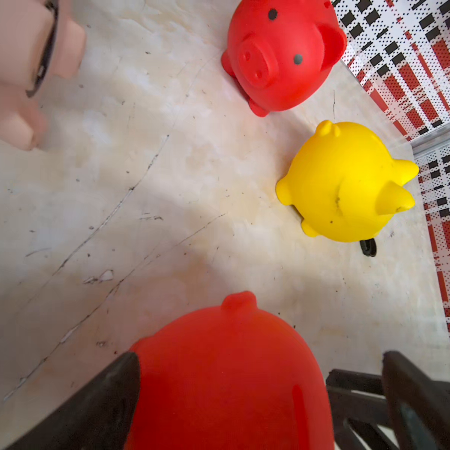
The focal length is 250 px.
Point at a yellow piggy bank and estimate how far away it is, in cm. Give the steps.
Pixel: (344, 180)
Edge pixels: (298, 152), (388, 220)
Size in the image = √((388 - 298)² + (220 - 152)²) = 113 px
Physical size ≈ 10.4 cm
Distance from the camera = focal length × physical size / size in the image = 250 × 10.4 / 113 = 23.0 cm
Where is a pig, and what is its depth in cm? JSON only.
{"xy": [287, 38], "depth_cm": 20.8}
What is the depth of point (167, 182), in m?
0.194
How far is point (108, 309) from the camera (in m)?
0.149
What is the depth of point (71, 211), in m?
0.149
